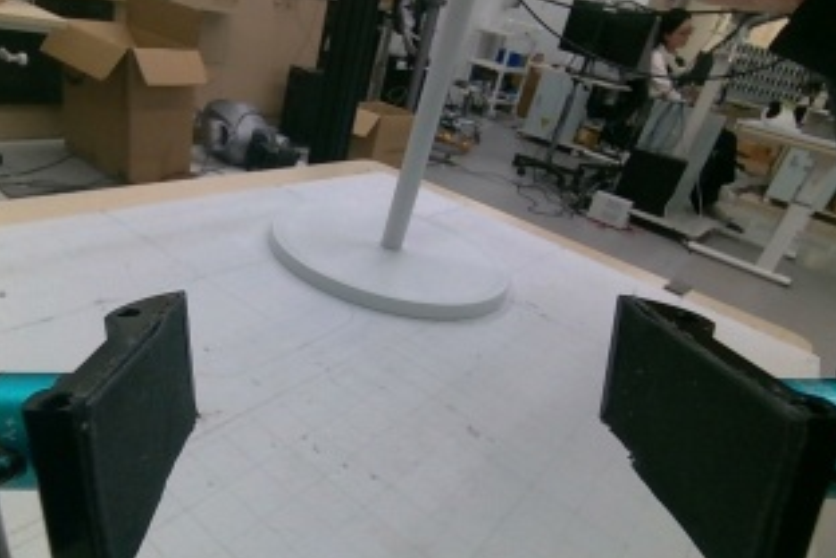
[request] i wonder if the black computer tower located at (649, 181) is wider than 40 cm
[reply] No.
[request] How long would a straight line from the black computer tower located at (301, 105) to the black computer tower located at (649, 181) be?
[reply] 197.6 cm.
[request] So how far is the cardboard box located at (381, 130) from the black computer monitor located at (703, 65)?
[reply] 202.9 cm.
